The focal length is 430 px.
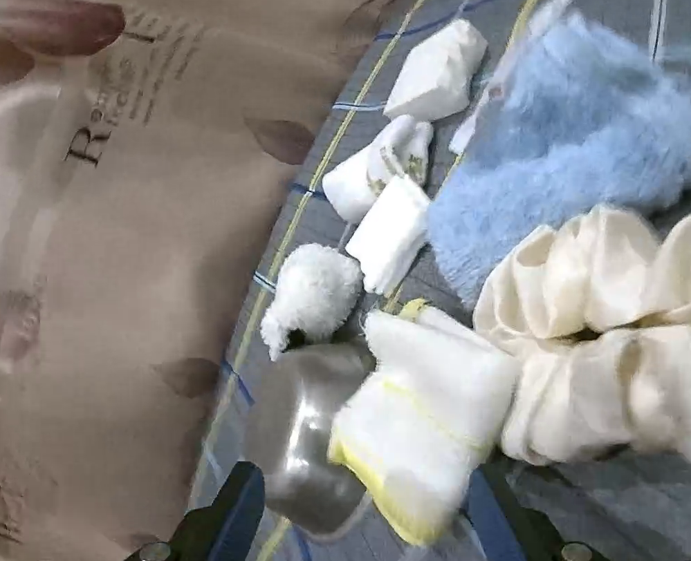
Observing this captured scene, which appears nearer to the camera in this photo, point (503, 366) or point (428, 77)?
point (503, 366)

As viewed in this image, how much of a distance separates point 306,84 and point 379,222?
0.30m

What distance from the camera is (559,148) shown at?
0.12 m

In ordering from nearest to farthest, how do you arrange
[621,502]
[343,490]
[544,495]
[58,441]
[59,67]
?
[621,502]
[544,495]
[343,490]
[59,67]
[58,441]

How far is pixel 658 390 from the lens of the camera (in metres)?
0.06

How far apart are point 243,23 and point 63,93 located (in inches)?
8.12

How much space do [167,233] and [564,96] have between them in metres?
0.40

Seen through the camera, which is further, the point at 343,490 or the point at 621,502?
the point at 343,490

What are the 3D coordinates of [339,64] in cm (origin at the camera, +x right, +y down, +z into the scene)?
(-0.9, -25.8, 45.7)

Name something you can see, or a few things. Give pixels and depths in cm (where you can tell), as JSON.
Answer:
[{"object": "small folded white cloth", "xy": [389, 238], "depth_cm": 21.7}, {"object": "fluffy white ball", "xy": [312, 296], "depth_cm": 23.7}, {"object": "cream satin scrunchie", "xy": [636, 347], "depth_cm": 7.0}, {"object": "white tissue pack", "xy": [438, 70], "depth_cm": 22.3}, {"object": "fluffy light-blue towel", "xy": [573, 154]}]

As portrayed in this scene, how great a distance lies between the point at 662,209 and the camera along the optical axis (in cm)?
9.6

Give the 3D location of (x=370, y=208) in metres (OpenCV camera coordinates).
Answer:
(0.014, -0.041, 0.239)

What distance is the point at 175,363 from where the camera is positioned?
438 millimetres

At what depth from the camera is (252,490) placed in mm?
94

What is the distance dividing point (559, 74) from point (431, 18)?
25.6 centimetres

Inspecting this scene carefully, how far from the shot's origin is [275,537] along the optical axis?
0.719 feet

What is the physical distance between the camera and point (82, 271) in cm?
39.2

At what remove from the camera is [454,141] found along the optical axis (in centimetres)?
21.4
